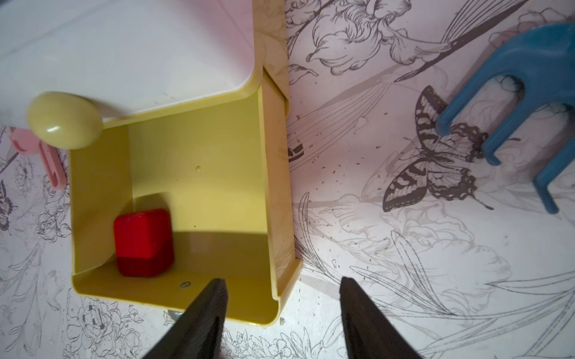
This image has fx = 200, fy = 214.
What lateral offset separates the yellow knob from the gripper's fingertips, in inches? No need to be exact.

Probably 4 inches left.

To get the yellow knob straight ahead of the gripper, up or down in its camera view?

Up, in the image.

